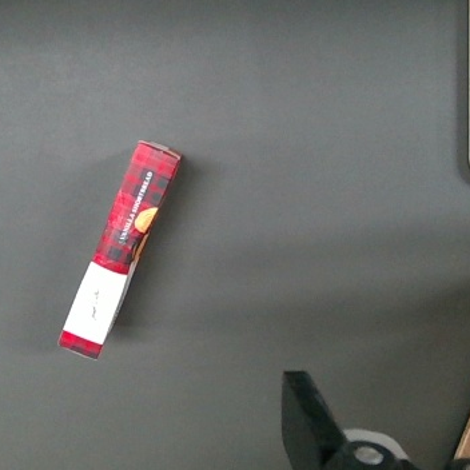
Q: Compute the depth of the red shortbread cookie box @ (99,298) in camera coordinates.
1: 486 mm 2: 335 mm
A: 1: 486 mm
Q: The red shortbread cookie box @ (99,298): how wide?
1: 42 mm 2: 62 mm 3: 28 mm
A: 1: 42 mm
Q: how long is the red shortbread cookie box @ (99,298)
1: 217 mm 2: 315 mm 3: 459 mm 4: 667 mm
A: 1: 217 mm
